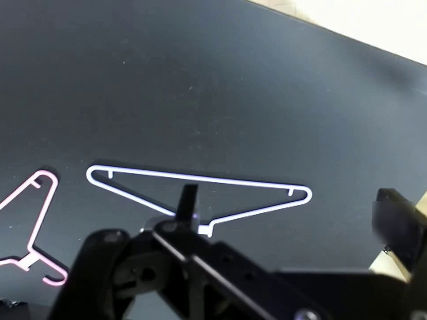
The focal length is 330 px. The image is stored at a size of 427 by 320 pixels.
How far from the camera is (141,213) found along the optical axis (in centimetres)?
60.0

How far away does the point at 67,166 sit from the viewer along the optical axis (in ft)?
1.810

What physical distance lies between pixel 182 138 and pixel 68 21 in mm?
222

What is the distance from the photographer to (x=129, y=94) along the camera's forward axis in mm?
490

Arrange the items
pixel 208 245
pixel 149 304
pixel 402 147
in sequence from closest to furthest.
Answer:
1. pixel 208 245
2. pixel 402 147
3. pixel 149 304

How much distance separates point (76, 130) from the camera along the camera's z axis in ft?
1.706

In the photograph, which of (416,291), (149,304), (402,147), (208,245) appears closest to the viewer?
(416,291)

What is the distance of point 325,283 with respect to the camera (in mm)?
89

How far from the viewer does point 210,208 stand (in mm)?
595

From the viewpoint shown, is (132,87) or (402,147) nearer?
(132,87)

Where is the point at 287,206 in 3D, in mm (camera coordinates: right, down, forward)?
(137, 86, 596)

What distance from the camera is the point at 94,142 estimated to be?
0.530 m

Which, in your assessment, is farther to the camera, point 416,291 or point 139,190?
point 139,190

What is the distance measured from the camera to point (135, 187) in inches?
22.49

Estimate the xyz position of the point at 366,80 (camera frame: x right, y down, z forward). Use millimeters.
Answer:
(230, -118, 480)

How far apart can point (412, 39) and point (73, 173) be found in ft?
4.364

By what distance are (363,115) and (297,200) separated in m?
0.184

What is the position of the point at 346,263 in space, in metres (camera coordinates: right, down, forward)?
(0.280, 0.216, 0.672)

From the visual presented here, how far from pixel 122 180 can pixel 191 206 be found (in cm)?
45.8

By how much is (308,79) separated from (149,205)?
34.3 centimetres

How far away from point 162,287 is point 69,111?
1.484ft

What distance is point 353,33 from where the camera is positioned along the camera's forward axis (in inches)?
49.07

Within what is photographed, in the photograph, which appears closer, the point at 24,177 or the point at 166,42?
the point at 166,42
